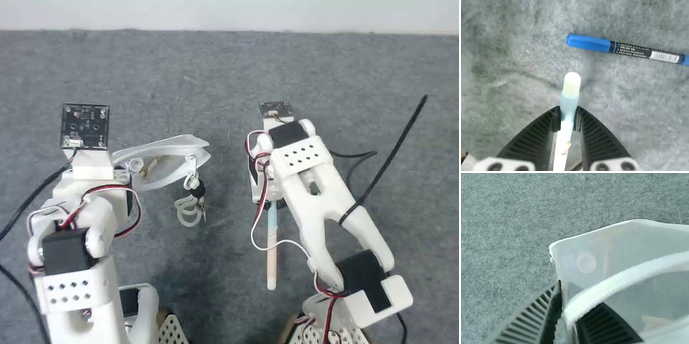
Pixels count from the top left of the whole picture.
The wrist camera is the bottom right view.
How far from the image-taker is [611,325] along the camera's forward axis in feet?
0.305

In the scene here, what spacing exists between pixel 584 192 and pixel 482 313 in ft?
0.720

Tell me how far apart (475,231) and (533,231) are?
8.9cm

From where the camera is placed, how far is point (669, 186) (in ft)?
0.953

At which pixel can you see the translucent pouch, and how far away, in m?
(629, 257), 0.261 m

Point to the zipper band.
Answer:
[620, 280]

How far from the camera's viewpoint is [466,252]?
1.011ft

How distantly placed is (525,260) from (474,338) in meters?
0.118

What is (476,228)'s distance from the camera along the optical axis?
318mm

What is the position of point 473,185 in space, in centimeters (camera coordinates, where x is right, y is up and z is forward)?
(-16.2, 11.6, 34.5)

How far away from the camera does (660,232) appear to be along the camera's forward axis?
271mm

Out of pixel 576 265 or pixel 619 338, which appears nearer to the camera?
pixel 619 338

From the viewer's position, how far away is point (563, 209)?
12.01 inches

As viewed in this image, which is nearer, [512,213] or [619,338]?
[619,338]

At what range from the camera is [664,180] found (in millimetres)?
294

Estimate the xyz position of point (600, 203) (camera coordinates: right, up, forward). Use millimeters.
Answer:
(37, 78, 298)

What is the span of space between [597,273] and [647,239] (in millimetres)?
79

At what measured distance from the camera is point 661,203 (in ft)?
0.931
